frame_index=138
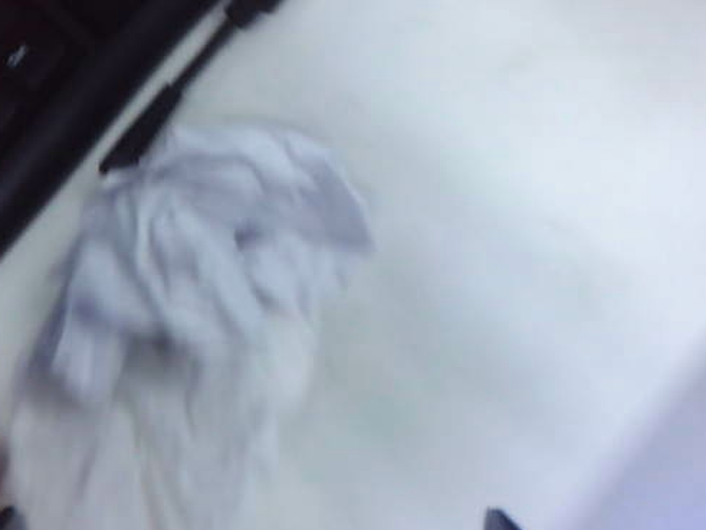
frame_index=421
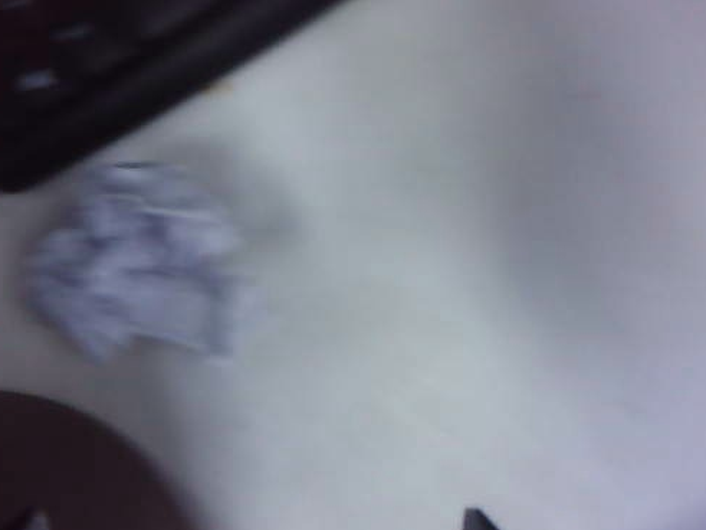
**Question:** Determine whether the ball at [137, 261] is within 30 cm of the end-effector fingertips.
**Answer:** yes

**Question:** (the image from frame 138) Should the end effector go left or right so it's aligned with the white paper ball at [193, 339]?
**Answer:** left

